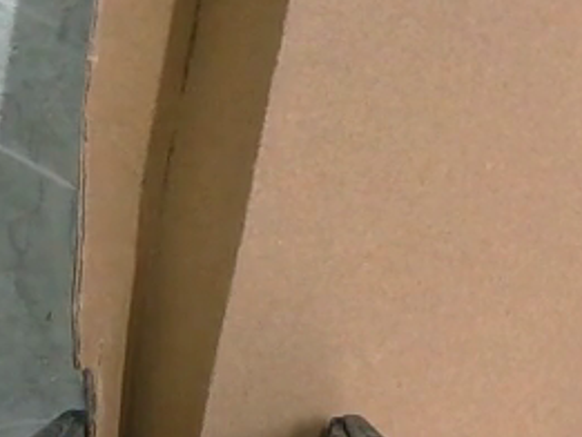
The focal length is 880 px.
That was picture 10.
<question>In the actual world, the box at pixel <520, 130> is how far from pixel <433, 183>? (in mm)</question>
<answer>21 millimetres</answer>
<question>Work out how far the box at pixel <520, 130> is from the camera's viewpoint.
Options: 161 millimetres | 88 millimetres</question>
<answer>161 millimetres</answer>
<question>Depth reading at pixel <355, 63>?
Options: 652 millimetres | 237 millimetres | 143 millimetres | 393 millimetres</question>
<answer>143 millimetres</answer>
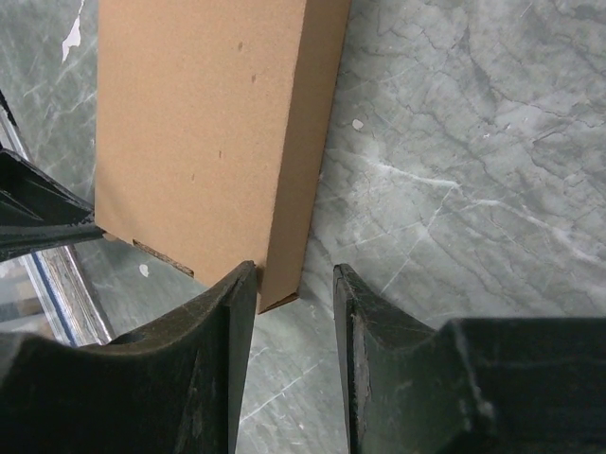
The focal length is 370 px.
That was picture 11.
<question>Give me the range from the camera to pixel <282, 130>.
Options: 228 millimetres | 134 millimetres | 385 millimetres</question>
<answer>134 millimetres</answer>
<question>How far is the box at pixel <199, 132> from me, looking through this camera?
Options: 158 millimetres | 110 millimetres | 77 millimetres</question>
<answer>158 millimetres</answer>
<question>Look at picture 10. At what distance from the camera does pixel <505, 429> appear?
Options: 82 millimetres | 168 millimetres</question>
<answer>168 millimetres</answer>
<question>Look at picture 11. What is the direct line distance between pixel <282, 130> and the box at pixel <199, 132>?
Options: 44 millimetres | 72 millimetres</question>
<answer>44 millimetres</answer>
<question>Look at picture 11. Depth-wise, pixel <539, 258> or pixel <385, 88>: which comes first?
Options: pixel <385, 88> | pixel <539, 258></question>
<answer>pixel <539, 258></answer>
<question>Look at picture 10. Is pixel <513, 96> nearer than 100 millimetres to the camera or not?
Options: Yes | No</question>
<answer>No</answer>
